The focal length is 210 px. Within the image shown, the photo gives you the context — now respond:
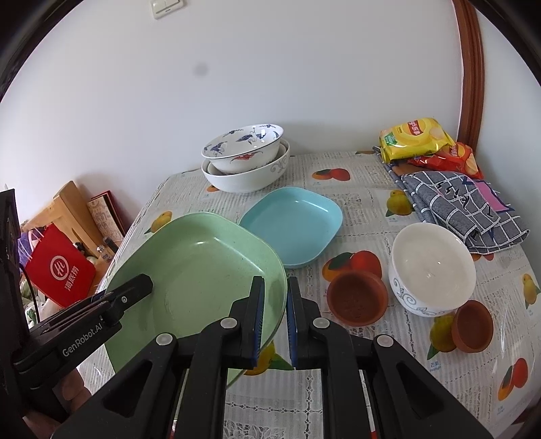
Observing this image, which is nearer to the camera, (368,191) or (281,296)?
(281,296)

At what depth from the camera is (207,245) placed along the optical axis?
0.174m

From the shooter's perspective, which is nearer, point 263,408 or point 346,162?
point 263,408

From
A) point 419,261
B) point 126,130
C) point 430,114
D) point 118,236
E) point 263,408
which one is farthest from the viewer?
point 118,236

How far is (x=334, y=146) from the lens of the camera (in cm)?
51.7

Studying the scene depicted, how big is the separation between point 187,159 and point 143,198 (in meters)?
0.254

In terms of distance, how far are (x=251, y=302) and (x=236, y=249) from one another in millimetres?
76

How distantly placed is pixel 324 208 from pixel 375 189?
0.132 metres

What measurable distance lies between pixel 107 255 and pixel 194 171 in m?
0.483

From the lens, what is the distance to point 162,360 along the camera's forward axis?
5.2 centimetres

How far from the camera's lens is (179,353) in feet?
0.201

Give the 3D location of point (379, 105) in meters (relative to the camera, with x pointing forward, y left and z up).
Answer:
(0.425, -0.277, 0.330)

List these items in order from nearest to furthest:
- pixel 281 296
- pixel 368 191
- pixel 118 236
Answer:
1. pixel 281 296
2. pixel 368 191
3. pixel 118 236

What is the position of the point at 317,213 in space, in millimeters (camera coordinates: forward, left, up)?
(345, -71, 29)

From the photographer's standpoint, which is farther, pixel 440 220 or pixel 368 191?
pixel 368 191

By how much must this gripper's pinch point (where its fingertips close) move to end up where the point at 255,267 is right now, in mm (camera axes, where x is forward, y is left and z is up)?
(19, 15, 10)

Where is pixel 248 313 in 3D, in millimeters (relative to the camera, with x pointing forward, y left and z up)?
(83, 11, -35)

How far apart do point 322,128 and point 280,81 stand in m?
0.164

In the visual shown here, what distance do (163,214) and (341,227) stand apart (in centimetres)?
38.7

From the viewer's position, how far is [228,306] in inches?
5.41

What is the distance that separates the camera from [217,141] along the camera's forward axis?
0.458 metres

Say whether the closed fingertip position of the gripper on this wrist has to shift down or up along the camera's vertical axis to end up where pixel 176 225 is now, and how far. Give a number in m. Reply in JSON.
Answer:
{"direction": "up", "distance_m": 0.041}

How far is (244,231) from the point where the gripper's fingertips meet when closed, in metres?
0.049

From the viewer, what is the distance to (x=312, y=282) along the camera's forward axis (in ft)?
0.880

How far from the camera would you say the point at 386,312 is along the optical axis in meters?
0.217

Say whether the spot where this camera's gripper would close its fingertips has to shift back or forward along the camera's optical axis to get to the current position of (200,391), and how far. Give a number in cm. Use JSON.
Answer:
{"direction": "back", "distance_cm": 8.7}

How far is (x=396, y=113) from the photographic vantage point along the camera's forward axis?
1.418 feet
